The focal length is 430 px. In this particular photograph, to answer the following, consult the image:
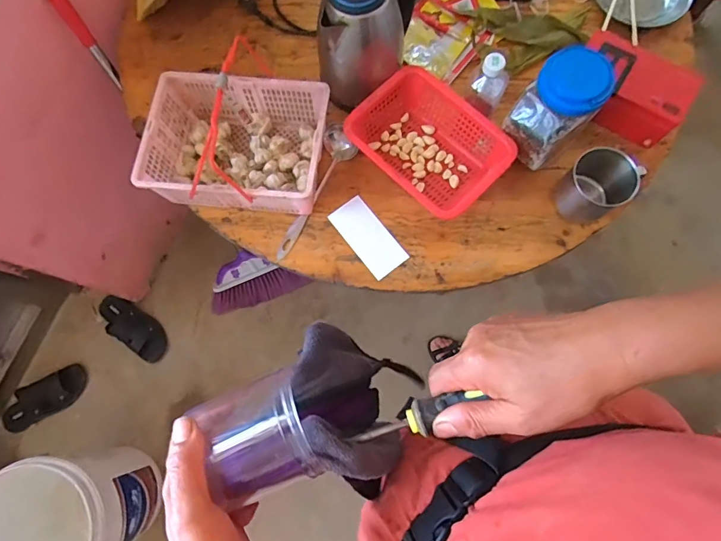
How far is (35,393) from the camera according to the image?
125.8 cm

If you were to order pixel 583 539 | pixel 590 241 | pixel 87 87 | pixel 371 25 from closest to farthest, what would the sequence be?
pixel 583 539 < pixel 371 25 < pixel 87 87 < pixel 590 241

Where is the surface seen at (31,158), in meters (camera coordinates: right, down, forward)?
(-0.669, -0.227, 0.879)

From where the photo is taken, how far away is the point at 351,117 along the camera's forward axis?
28.83 inches

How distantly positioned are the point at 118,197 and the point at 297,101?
24.64 inches

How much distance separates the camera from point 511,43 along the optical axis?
0.83 m

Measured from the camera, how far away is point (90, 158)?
100.9 cm

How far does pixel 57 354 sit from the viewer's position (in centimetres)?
134.3

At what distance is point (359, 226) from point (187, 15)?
0.58 meters

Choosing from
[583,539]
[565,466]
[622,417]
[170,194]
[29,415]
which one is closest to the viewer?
[583,539]

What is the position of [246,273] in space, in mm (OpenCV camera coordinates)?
(-342, 9, 1301)

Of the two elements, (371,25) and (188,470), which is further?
(371,25)

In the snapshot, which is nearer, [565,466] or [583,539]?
[583,539]

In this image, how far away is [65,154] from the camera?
949mm

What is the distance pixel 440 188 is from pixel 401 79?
0.20 meters

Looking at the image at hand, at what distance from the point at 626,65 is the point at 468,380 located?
0.72m

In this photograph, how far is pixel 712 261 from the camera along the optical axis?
1.30 meters

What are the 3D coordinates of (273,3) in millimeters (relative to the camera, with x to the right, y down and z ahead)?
(-178, -544, 884)

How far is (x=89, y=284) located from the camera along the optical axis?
1.18 metres

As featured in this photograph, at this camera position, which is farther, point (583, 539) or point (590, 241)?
point (590, 241)

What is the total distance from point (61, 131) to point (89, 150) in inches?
3.34

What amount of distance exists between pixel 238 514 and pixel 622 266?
1497 mm

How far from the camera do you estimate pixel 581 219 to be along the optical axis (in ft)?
2.44
